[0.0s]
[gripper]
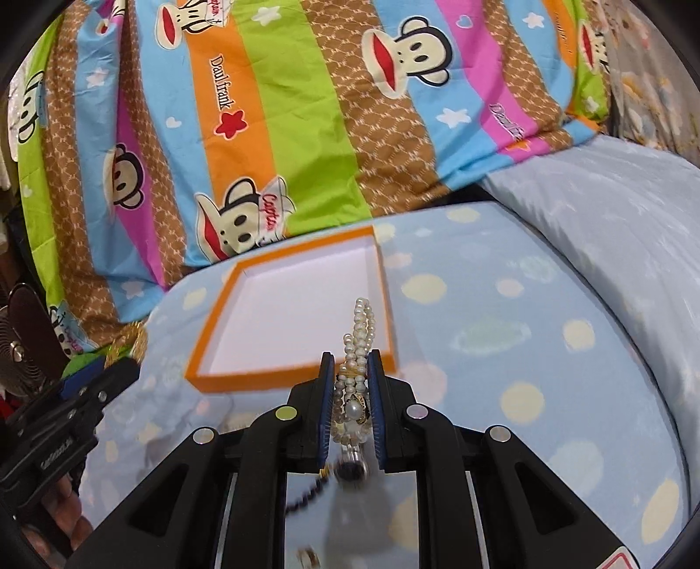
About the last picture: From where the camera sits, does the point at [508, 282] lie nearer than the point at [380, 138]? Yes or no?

Yes

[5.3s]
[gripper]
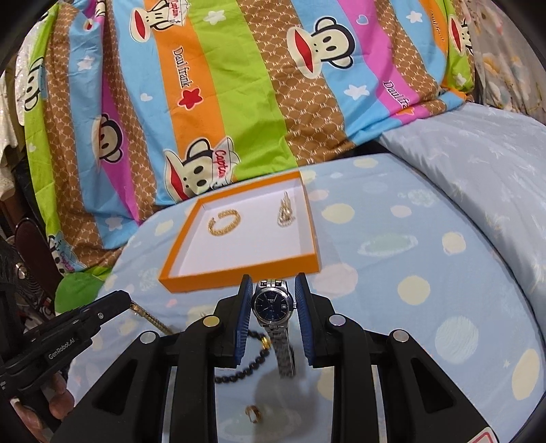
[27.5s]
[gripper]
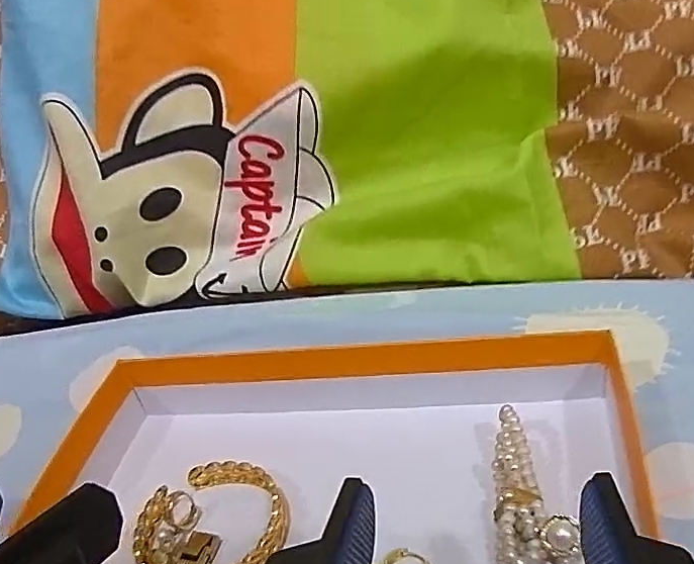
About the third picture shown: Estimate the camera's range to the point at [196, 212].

Looks like 0.378 m.

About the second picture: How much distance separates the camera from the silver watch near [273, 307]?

Approximately 0.105 m.

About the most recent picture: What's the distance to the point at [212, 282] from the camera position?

I'd estimate 0.360 m.

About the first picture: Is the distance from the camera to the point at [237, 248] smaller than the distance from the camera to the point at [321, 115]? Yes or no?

No

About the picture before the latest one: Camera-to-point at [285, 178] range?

Roughly 0.376 m from the viewpoint.

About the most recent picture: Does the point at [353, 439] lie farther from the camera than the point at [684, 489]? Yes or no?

Yes

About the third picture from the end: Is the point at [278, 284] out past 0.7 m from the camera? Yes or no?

No

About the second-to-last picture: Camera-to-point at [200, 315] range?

Looks like 0.225 m.

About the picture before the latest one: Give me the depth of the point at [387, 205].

Depth: 0.271 m.

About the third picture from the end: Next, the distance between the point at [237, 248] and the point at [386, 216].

It comes to 0.289 m.

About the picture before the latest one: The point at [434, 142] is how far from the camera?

I'd estimate 0.299 m.

